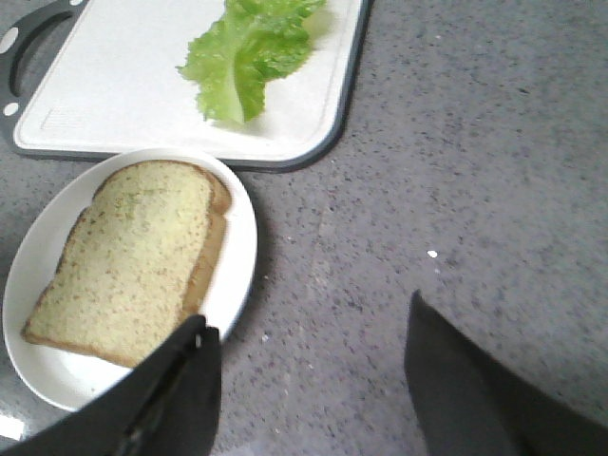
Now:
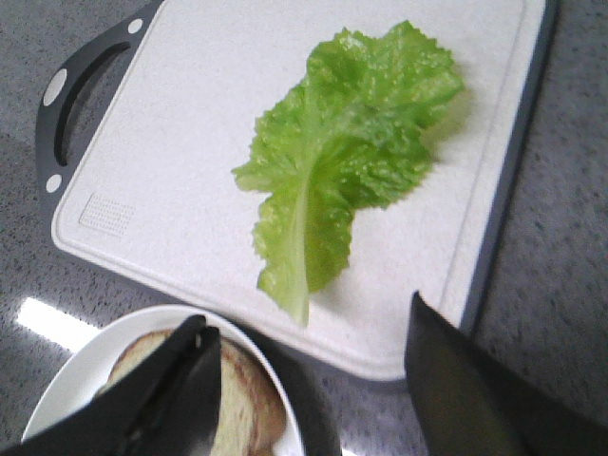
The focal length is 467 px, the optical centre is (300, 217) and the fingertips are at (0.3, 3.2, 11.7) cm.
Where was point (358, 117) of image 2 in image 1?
[263, 21]
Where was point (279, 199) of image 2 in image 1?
[213, 77]
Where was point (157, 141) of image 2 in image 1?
[106, 68]
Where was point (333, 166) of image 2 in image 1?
[249, 57]
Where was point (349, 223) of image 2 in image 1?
[262, 88]
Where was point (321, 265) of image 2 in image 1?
[247, 105]
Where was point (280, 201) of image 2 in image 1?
[214, 77]
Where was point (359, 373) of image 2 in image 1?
[277, 160]
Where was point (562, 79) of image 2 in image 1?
[381, 6]
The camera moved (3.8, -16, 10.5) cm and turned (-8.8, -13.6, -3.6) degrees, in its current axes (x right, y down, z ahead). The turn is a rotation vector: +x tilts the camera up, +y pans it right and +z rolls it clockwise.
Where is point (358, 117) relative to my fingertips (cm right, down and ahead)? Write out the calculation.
Same point in image 1: (263, 21)
Lens distortion: small
With the camera's turn undone = (263, 21) rotated by (8.8, 13.6, 3.6) degrees = (392, -72)
Disparity in y = -72 - 117 = -189 px
Pixels from centre = -72 - 217 = -289 px
Depth = (focal length * move down - pixels from centre * move ahead) / disparity = (467 * (-16) - (-289) * 10.5) / (-189) = (-7472 - (-3034.5)) / (-189) = -4437.5 / (-189) = 23.5 cm
Right of the camera = (x - centre x) * depth / focal length = (358 - 300) * 23.5 / 467 = 2.9 cm
Down from the camera = (y - centre y) * depth / focal length = (117 - 217) * 23.5 / 467 = -5.0 cm
From the fingertips = (right, down, depth) - fingertips = (2.9, -5.0, 23.5) - (0.3, 3.2, 11.7) = (2.6, -8.2, 11.8) cm
Would closing now pinch that exact spot? no
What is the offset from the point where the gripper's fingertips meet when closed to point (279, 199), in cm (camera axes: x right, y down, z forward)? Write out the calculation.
Same point in image 1: (213, 77)
Lens distortion: small
With the camera's turn undone = (213, 77) rotated by (8.8, 13.6, 3.6) degrees = (335, -5)
Disparity in y = -5 - 199 = -204 px
Pixels from centre = -5 - 217 = -222 px
Depth = (focal length * move down - pixels from centre * move ahead) / disparity = (467 * (-16) - (-222) * 10.5) / (-204) = (-7472 - (-2331)) / (-204) = -5141 / (-204) = 25.2 cm
Right of the camera = (x - centre x) * depth / focal length = (279 - 300) * 25.2 / 467 = -1.1 cm
Down from the camera = (y - centre y) * depth / focal length = (199 - 217) * 25.2 / 467 = -1.0 cm
From the fingertips = (right, down, depth) - fingertips = (-1.1, -1.0, 25.2) - (0.3, 3.2, 11.7) = (-1.4, -4.2, 13.5) cm
Would closing now pinch that exact spot? no
